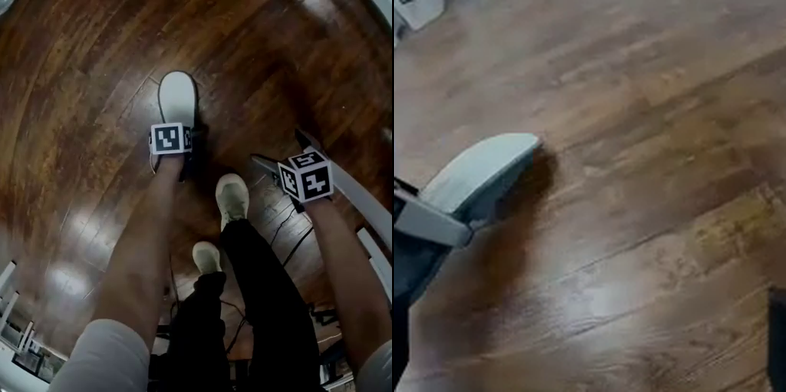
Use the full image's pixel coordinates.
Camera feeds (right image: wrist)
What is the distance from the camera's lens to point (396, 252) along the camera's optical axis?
262mm

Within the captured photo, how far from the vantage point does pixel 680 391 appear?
206 millimetres

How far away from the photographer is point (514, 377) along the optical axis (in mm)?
258

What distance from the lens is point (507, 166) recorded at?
0.341m

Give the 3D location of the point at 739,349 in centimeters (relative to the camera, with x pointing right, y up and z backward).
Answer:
(11.8, -12.5, -20.5)

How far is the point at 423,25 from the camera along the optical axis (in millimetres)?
959

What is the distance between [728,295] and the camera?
9.06 inches

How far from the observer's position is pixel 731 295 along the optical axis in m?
0.228

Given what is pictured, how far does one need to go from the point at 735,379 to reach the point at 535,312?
0.629ft

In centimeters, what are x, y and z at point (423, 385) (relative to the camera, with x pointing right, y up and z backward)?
(-18.3, -21.5, -27.1)

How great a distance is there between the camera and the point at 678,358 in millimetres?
218
